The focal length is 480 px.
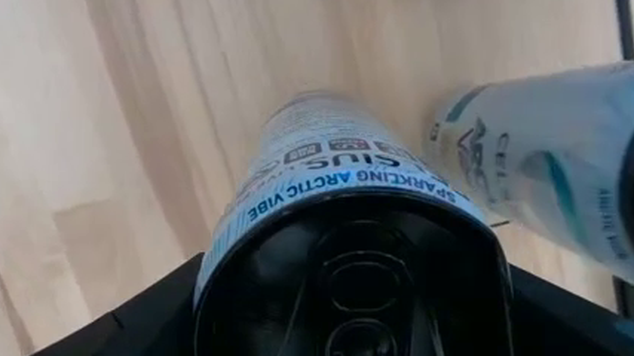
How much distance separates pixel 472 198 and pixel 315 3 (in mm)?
121

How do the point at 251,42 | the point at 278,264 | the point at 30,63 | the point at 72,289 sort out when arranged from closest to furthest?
the point at 278,264
the point at 251,42
the point at 30,63
the point at 72,289

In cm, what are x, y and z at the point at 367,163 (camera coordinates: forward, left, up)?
(8.5, -0.9, 0.2)

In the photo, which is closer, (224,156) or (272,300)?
(272,300)

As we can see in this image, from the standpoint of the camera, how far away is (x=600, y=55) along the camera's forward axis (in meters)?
0.250

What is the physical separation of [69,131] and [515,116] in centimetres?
25.1

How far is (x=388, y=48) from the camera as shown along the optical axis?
9.59 inches

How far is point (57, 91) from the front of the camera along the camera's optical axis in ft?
0.926

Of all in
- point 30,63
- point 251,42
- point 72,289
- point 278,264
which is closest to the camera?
point 278,264

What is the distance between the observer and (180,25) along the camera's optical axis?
0.917ft

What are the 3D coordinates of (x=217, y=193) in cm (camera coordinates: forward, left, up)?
(29.8, 6.2, -1.0)

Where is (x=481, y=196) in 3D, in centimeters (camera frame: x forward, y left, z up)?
(18.5, -6.3, -0.7)

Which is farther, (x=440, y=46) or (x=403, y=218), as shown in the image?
(x=440, y=46)

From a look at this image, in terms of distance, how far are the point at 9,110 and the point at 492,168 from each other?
273 mm

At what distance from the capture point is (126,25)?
0.912 feet

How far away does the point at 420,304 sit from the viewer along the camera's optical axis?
80 mm

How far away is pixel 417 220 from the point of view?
7.8 centimetres

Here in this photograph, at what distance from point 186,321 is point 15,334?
0.993 feet

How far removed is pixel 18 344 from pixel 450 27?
33.0 cm

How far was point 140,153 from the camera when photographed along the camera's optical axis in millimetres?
291

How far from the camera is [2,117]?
28.3 centimetres

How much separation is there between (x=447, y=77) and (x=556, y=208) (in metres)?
0.135

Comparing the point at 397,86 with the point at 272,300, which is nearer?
the point at 272,300
